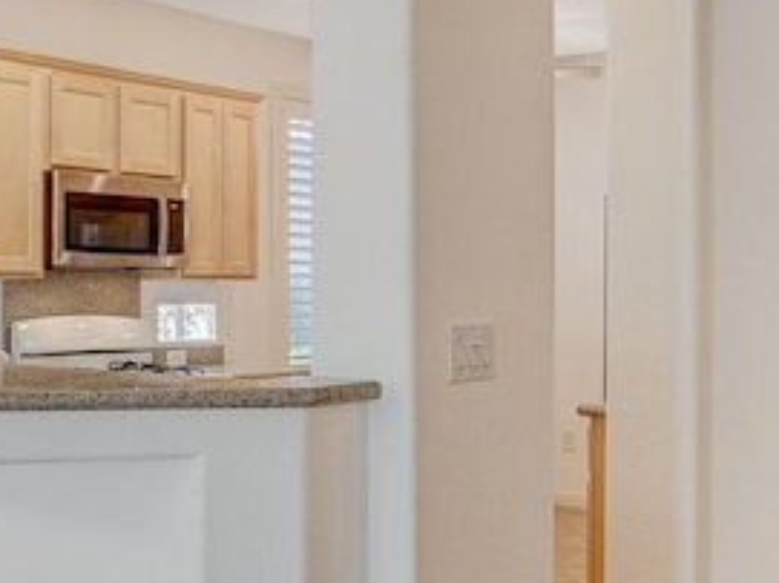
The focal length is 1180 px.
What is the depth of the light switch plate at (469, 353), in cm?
234.6
